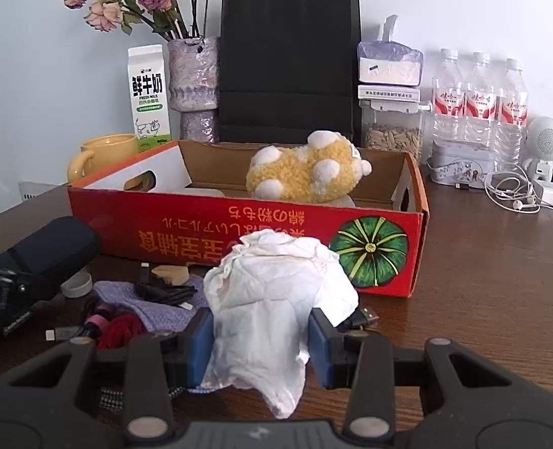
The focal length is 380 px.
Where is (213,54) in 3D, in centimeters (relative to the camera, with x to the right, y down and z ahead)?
(-11.9, -32.7, 66.7)

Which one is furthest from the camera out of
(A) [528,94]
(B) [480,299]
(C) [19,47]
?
(C) [19,47]

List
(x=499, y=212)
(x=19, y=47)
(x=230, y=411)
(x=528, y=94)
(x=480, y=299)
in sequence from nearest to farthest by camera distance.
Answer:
(x=230, y=411)
(x=480, y=299)
(x=499, y=212)
(x=528, y=94)
(x=19, y=47)

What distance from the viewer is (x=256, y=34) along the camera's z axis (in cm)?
62.5

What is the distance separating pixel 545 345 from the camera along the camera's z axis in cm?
22.0

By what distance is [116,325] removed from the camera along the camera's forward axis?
199 mm

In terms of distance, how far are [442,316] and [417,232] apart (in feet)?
0.235

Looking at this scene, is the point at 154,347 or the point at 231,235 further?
the point at 231,235

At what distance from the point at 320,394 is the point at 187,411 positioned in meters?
0.077

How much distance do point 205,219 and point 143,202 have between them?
2.35 inches

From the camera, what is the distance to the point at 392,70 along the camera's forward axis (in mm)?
539

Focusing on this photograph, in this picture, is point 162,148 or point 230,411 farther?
point 162,148

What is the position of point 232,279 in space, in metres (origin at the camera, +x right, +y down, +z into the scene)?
(-0.017, 0.021, 0.141)

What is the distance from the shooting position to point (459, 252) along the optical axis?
35.8cm

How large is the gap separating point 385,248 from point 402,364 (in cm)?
18.7

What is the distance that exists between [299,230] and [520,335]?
0.634 ft

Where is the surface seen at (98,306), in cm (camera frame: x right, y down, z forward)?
(-12.3, 5.7, 23.7)

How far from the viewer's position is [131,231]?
32.9 centimetres

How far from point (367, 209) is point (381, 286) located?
0.065m

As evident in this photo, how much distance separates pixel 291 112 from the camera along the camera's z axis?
0.649 m

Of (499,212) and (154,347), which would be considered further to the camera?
(499,212)

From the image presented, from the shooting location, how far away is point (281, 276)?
0.138 meters

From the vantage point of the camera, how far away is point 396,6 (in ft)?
1.980
